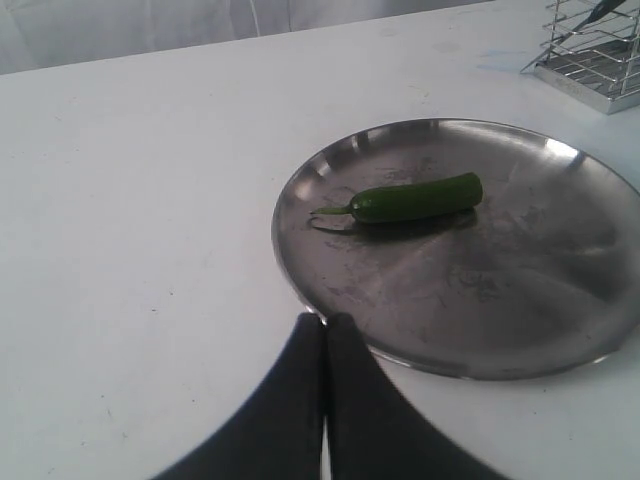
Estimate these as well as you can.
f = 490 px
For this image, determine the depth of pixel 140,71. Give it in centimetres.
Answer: It's about 63.0 centimetres away.
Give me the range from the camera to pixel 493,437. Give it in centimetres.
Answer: Pixel 493,437 sits about 23.8 centimetres away.
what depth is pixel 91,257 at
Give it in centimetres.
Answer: The depth is 35.6 centimetres.
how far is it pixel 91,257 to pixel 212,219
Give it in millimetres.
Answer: ~89 millimetres
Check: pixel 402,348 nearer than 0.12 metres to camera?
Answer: no
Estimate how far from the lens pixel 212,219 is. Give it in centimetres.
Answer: 38.2 centimetres.
